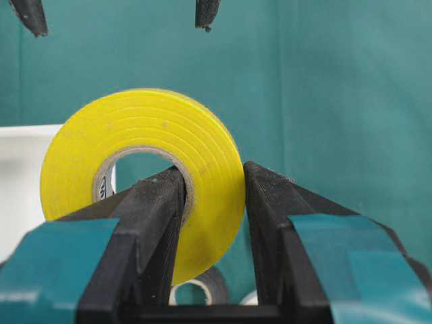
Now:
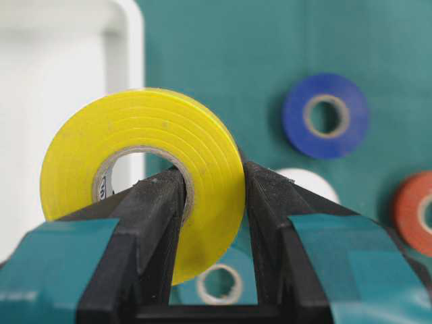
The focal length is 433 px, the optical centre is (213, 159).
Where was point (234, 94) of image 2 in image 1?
hidden
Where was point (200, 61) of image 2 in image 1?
hidden
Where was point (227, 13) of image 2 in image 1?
hidden
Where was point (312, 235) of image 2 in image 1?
on the gripper
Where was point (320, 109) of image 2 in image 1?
hidden
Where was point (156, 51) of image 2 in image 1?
[130, 171]
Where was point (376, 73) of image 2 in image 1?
[351, 182]
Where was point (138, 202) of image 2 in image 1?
on the gripper
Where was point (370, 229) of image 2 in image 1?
on the gripper
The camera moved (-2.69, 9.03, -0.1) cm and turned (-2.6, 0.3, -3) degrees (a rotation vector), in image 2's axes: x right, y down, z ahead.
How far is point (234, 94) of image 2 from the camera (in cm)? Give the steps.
Match in image 1: hidden, so can't triangulate
Depth ≈ 40.6 cm
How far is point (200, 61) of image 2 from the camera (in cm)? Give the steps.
Match in image 1: hidden, so can't triangulate
Depth ≈ 40.6 cm
